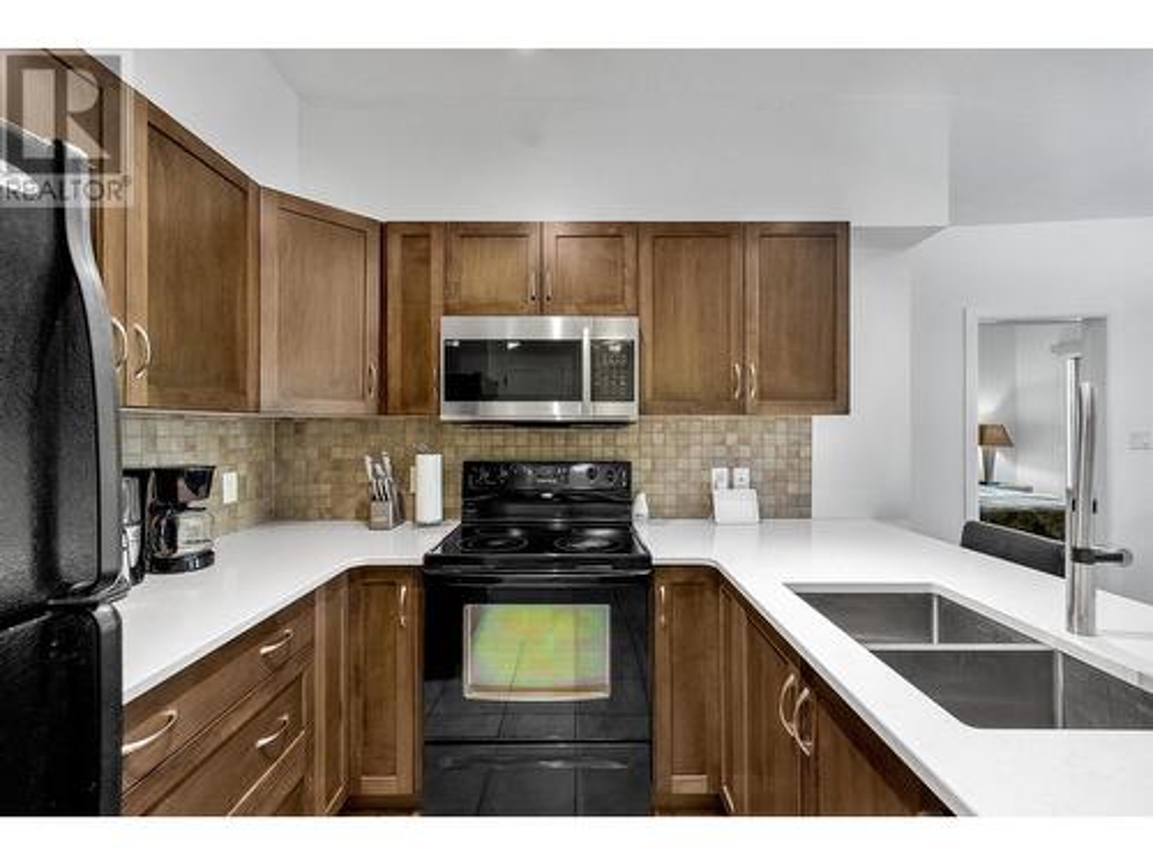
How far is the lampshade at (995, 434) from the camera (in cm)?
500.8
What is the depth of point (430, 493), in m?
2.55
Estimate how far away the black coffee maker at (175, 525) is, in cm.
173.6
